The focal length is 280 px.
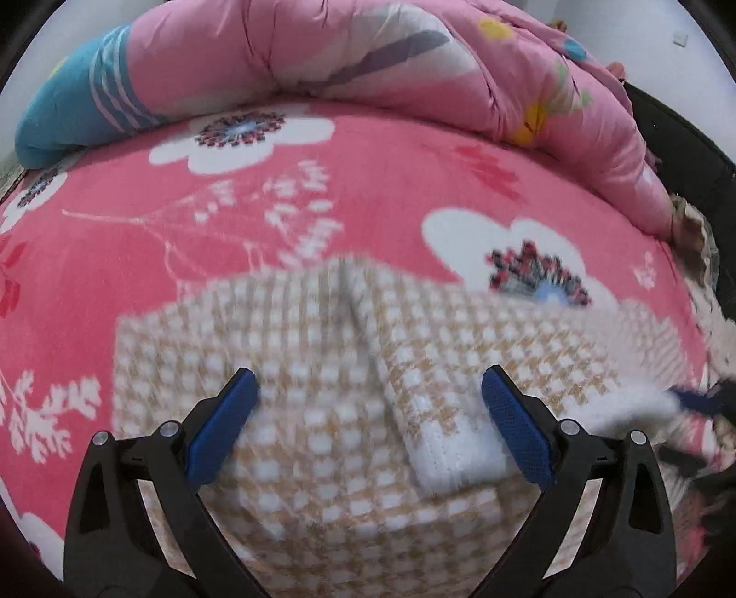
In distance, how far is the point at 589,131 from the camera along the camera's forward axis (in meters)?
0.326

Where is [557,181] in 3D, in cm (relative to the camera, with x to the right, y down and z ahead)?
(31.6, -19.0, 37.9)

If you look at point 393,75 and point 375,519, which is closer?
point 375,519

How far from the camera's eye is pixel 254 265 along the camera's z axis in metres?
0.180

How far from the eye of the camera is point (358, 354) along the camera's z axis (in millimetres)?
129

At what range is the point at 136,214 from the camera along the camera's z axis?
19.2 cm

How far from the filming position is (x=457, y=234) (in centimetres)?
23.2

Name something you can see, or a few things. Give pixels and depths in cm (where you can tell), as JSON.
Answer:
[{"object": "white cuff", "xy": [456, 456], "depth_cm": 8.8}, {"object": "blue pillow", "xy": [69, 115]}, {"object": "checked sweater", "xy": [299, 414], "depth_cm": 10.8}, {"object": "puffy pink quilt", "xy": [322, 51], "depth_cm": 28.4}, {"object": "big pink blanket", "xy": [368, 184], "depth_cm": 25.2}]

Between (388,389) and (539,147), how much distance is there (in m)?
0.541

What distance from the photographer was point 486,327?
140mm

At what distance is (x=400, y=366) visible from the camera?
11.3 cm

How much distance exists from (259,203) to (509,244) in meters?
0.226

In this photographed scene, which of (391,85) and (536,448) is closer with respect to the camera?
(536,448)

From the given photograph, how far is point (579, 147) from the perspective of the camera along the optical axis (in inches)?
14.44

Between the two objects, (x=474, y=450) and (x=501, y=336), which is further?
(x=501, y=336)

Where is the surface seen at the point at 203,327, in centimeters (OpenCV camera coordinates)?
(-8.6, 1.7, 12.7)

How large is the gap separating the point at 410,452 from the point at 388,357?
4.1 centimetres

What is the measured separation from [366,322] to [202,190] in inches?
8.41
